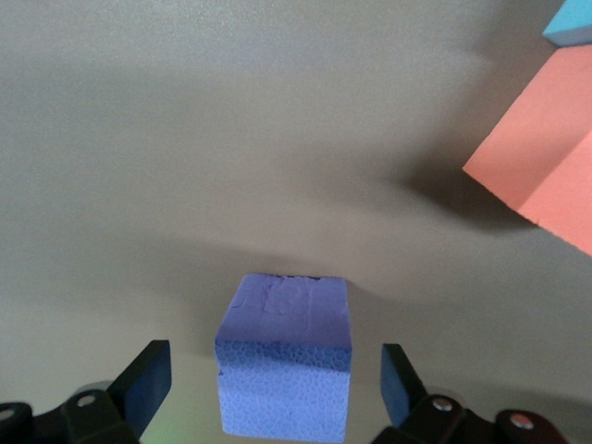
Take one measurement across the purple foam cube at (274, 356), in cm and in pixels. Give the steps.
Actual size ~ 5.8 cm
Endpoints: (215, 354), (350, 360)
Size in pixels = sqrt((350 - 215)**2 + (360 - 354)**2) = 135 px
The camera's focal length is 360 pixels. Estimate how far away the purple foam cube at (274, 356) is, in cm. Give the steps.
Distance from the camera = focal length * actual size / size in pixels = 360 * 5.8 / 135 = 15.5 cm
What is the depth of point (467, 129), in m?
0.169
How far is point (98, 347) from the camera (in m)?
0.241
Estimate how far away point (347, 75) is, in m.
0.164
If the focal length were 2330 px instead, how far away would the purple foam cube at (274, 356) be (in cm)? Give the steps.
Distance from the camera = focal length * actual size / size in pixels = 2330 * 5.8 / 135 = 100.1 cm
